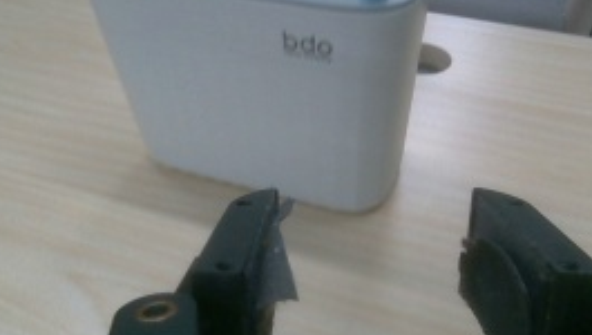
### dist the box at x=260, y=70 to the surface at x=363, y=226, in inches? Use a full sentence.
The surface at x=363, y=226 lies at a distance from the box at x=260, y=70 of about 3.7 inches.

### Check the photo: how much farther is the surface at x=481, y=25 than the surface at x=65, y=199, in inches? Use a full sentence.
The depth of the surface at x=481, y=25 exceeds that of the surface at x=65, y=199 by 5.6 inches.

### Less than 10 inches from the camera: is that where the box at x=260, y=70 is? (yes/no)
yes

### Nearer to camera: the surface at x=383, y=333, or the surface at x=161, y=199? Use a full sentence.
Of the surface at x=383, y=333 and the surface at x=161, y=199, the camera is closer to the surface at x=383, y=333.

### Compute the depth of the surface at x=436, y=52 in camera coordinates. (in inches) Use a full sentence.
The surface at x=436, y=52 appears at a camera distance of 15.0 inches.

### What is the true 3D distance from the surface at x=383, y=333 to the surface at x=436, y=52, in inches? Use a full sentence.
The Euclidean distance from the surface at x=383, y=333 to the surface at x=436, y=52 measures 10.0 inches.

